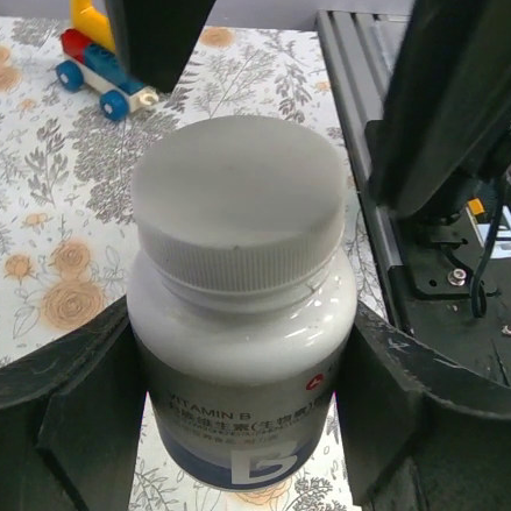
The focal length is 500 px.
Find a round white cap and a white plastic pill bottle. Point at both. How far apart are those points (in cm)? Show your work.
Round white cap: at (240, 176), depth: about 8.9 cm
White plastic pill bottle: at (240, 295), depth: about 8.6 cm
Gap across the image: about 2.1 cm
Depth gap = 8.9 - 8.6 = 0.3 cm
Straight-line distance = sqrt(gap across the image^2 + depth gap^2) = sqrt(2.1^2 + 0.3^2) = 2.1 cm
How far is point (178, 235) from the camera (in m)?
0.080
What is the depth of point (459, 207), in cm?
41.5
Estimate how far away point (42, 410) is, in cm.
6.8
